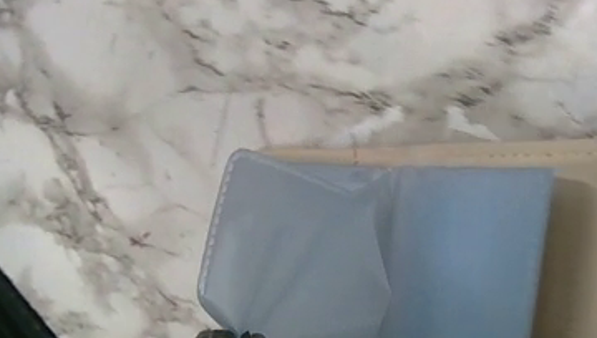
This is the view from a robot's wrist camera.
- How far is the point at [148, 78] located from the point at [116, 105]?
1: 0.5 inches
2: 1.9 inches
3: 3.8 inches
4: 1.0 inches
- 4
- For this photo, is the point at [269, 118] or the point at [514, 197] closer to the camera?
1: the point at [514, 197]
2: the point at [269, 118]
- 1
- Compute the depth of the point at [533, 211] in camera coordinates.
1: 16.8 inches
2: 30.6 inches
3: 5.1 inches
4: 9.3 inches
- 3
- How far is the point at [85, 161] from where the picture was taken?
1: 13.1 inches
2: 36.3 inches
3: 60.5 inches
4: 21.8 inches
- 1
- What's nearer the camera in this picture, the point at [572, 30] or the point at [116, 105]?
1: the point at [572, 30]
2: the point at [116, 105]
- 1
